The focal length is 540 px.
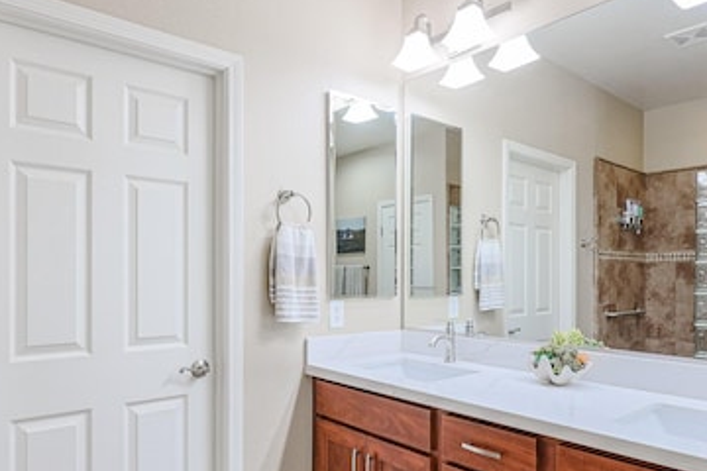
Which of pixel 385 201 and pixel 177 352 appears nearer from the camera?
pixel 177 352

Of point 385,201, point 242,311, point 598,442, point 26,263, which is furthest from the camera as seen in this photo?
point 385,201

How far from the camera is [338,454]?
6.37 feet

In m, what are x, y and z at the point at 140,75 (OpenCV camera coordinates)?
(-0.70, -0.52, 1.85)

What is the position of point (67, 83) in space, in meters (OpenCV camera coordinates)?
(-0.87, -0.46, 1.71)

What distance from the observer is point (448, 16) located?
2386mm

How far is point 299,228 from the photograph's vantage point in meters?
2.07

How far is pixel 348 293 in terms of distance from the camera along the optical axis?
2.28 metres

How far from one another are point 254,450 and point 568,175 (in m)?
1.52

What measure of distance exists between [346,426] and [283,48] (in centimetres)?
145

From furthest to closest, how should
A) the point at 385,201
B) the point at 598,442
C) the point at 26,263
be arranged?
the point at 385,201
the point at 26,263
the point at 598,442

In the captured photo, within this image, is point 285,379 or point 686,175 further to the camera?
point 285,379

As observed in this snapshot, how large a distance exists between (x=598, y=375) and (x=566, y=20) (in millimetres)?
1236

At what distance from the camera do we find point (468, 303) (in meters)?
2.27

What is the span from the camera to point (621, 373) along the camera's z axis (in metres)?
1.72

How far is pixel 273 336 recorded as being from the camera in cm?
203

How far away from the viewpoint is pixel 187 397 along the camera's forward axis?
187 centimetres

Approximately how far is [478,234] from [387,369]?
678 mm

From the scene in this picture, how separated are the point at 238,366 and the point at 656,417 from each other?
1.35 meters

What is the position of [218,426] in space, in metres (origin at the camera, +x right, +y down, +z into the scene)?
(-0.48, 0.70, 1.91)

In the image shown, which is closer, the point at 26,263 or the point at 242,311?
the point at 26,263

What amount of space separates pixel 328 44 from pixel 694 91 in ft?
4.40

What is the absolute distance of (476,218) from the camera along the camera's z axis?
2266mm
